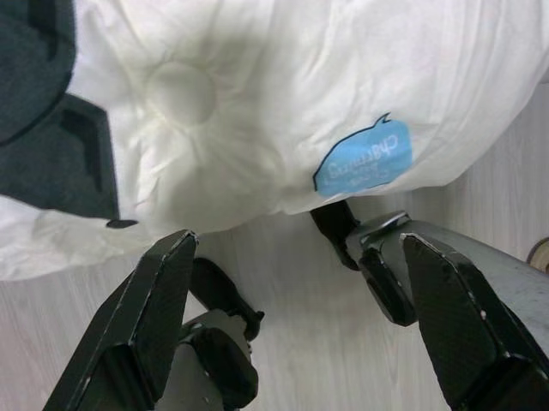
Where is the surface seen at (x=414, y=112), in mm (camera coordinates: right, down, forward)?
(82, -56, 209)

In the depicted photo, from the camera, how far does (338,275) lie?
0.68 m

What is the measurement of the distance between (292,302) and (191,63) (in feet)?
1.89

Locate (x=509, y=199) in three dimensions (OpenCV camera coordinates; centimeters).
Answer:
(48.8, -1.2, 73.2)

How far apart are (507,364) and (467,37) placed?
0.19m

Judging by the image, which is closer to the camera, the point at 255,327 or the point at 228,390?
the point at 228,390

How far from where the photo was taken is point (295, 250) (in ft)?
2.12

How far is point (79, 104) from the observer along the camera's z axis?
0.521ft

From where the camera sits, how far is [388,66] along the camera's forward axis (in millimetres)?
190

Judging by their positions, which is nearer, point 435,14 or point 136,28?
point 136,28

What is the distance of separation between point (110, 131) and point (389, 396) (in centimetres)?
81.8

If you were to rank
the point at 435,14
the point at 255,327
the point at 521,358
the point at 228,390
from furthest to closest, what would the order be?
the point at 255,327 → the point at 228,390 → the point at 435,14 → the point at 521,358

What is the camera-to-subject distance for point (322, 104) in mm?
193

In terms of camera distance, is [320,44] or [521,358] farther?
[320,44]

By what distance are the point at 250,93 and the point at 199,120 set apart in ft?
0.10

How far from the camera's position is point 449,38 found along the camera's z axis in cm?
19.1

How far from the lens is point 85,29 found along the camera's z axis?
0.15m

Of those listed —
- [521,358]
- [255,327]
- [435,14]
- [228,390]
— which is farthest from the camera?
[255,327]

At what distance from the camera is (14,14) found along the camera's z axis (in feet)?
0.45

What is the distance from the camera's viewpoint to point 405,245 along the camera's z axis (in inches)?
4.53

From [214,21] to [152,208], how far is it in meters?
0.10

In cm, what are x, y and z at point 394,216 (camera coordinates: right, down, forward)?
(13.7, 1.2, 41.4)

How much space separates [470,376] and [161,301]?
2.73 inches
